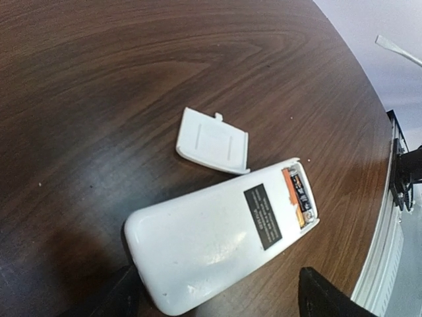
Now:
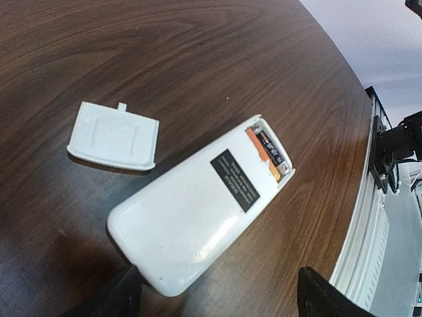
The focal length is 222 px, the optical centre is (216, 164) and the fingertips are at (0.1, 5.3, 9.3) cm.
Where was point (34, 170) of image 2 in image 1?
[141, 165]
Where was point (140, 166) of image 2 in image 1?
[235, 171]
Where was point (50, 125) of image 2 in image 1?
[155, 125]
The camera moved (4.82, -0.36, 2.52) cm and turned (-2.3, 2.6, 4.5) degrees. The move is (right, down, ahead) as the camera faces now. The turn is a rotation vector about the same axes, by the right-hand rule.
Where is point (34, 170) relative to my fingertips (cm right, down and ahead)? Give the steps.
Match in image 1: (141, 165)
Lens distortion: too large to triangulate
Depth ≈ 8.8 cm
Right of the camera ≈ -9.4 cm
Down from the camera ≈ 0.3 cm
Offset = (right, down, depth) - fingertips = (-9.4, 0.3, 8.8) - (0.1, 5.3, 9.3) = (-9.5, -5.0, -0.5) cm
Would closing now pinch that exact spot? no
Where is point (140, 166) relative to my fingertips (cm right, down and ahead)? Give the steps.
Match in image 1: (235, 171)
Lens distortion: small
Corrected for the turn = (235, 171) rotated by (2.3, -2.6, -4.5) degrees = (225, 161)
Parallax in x = 225 - 140 = 85 px
Pixels from centre = 225 - 216 = 9 px
Depth = (focal length × move right - pixels from centre × move ahead) / parallax = (222 × 4.82 - 9 × 2.52) / 85 = (1070.04 - 22.68) / 85 = 1047.36 / 85 = 12.3 cm
Right of the camera ≈ -4.5 cm
Down from the camera ≈ 0.1 cm
Offset = (right, down, depth) - fingertips = (-4.5, 0.1, 12.3) - (0.1, 5.3, 9.3) = (-4.6, -5.2, 3.0) cm
Would closing now pinch that exact spot? no
